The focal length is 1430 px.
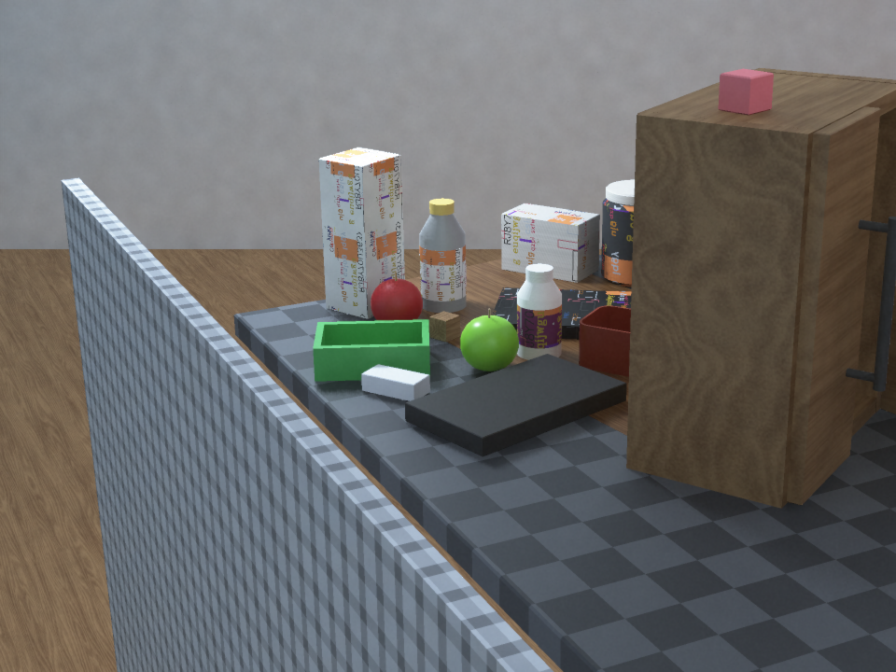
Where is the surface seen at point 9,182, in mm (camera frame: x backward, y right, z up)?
(-5279, -1615, 566)

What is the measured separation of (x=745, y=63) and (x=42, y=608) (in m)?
3.140

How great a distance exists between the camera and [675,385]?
1282mm

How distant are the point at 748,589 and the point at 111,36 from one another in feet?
14.353

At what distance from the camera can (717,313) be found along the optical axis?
4.055 ft

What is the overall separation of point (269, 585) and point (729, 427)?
0.437 meters

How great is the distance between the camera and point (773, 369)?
122.1cm

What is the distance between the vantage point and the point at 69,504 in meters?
3.381

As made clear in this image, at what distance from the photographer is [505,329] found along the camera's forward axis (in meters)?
1.549

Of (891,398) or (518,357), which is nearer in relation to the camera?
(891,398)

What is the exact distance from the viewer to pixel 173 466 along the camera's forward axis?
1.331 metres

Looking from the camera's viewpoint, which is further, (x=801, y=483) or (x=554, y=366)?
(x=554, y=366)

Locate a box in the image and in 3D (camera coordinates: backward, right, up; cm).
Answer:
(360,226), at (-170.1, -10.4, 13.0)

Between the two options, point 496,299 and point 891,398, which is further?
point 496,299

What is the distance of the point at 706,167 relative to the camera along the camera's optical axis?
1201 mm

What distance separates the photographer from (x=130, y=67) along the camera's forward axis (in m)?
5.104

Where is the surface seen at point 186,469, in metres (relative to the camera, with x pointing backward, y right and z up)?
(-1.281, -0.234, -0.119)

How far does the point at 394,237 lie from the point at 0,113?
3.841 metres
